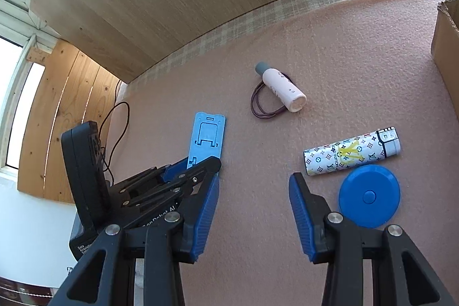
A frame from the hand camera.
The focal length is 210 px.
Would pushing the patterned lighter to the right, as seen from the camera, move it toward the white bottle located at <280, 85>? No.
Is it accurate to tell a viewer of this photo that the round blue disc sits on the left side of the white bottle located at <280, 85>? No.
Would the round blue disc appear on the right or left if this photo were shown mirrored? Left.
